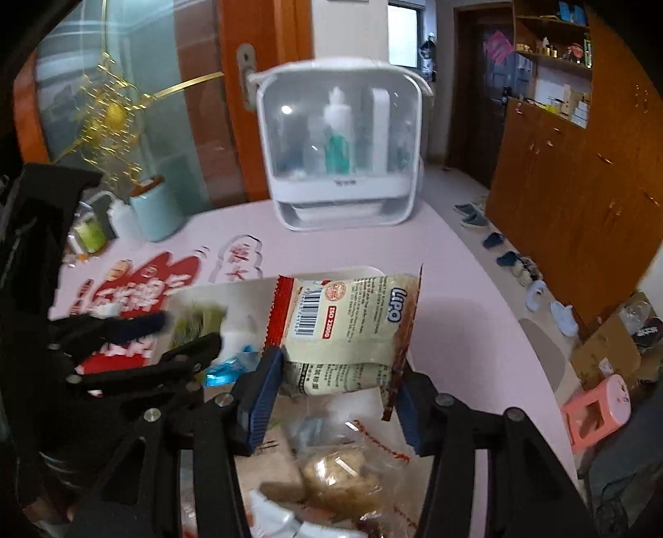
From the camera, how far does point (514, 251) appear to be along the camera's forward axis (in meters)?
1.508

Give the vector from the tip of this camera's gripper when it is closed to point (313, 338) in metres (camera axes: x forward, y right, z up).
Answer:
(-0.012, -0.010, 0.011)

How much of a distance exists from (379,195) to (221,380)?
1.173ft

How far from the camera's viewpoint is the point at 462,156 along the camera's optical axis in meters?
2.550

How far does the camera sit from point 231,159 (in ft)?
1.701

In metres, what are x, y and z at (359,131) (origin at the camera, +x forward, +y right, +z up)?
(0.356, 0.044, 0.250)

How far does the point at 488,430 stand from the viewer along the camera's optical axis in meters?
0.061

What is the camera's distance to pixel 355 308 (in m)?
0.116

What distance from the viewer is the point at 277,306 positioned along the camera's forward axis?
0.135 meters

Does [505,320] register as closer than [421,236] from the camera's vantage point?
Yes

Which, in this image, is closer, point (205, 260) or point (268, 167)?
point (268, 167)

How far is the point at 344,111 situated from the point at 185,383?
16.36 inches

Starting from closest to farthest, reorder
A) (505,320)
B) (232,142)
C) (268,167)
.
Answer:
(505,320)
(268,167)
(232,142)

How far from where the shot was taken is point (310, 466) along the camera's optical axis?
0.529 feet

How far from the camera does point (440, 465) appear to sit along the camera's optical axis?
0.159 feet

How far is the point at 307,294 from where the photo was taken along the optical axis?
13.0 cm

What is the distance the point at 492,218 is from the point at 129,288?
224.7 cm

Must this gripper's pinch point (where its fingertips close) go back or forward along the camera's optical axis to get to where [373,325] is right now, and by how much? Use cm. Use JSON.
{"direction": "back", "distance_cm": 2.1}

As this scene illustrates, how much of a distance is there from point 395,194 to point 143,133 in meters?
0.602

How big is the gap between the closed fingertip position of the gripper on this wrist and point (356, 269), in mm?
148

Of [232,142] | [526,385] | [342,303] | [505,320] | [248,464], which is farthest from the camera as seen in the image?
[232,142]

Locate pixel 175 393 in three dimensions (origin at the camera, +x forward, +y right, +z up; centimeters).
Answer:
(8.7, -6.8, -4.7)

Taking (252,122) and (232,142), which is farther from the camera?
(232,142)

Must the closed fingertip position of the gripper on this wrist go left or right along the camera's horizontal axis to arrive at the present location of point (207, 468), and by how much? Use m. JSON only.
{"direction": "left", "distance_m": 0.033}

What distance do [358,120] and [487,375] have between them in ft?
1.365

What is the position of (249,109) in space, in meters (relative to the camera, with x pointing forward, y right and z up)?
(0.428, -0.177, 0.377)

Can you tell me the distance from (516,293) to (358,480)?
1592mm
